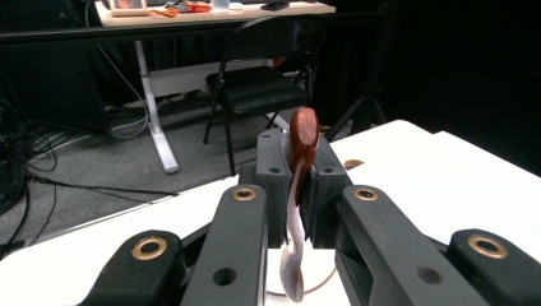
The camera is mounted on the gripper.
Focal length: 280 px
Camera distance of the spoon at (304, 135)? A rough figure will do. I'd say 9 cm.
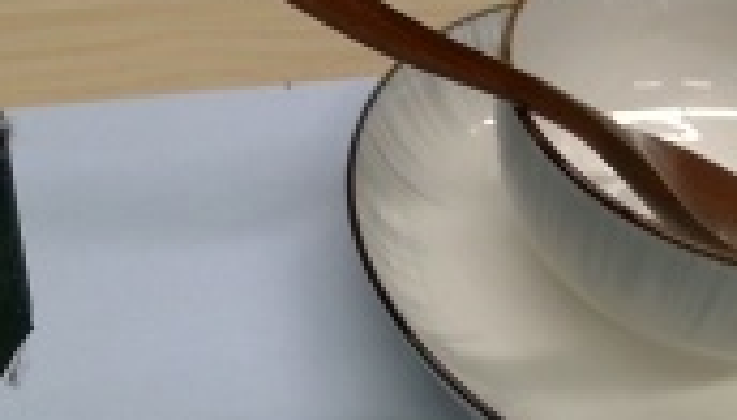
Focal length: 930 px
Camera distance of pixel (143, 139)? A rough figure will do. I'd say 29 cm.
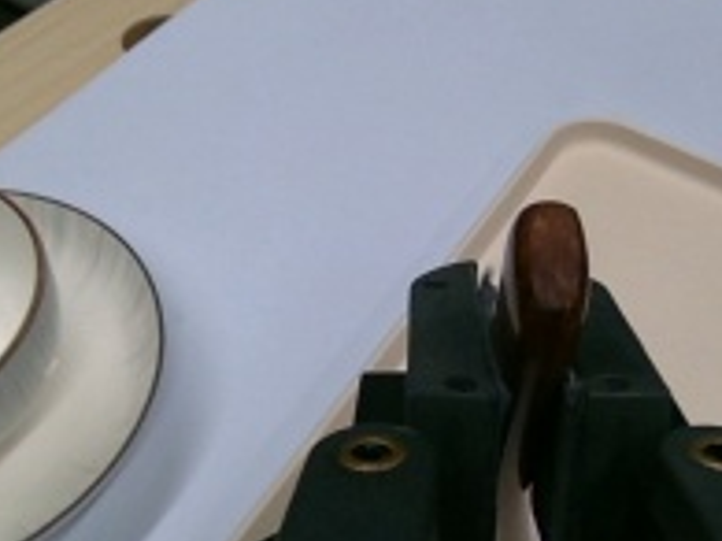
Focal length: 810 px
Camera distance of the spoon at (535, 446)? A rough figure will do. I'd say 9 cm.
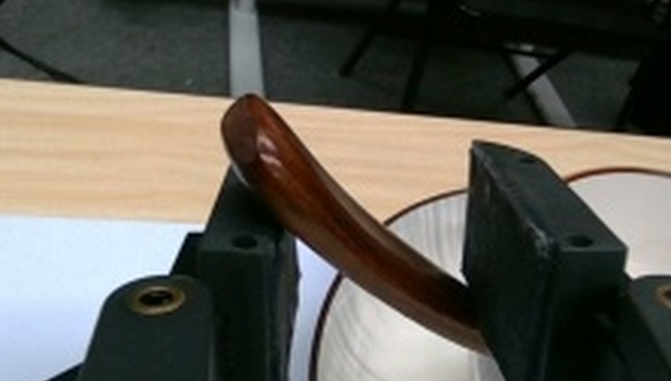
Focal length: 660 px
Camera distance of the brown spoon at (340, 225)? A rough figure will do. I'd say 9 cm.
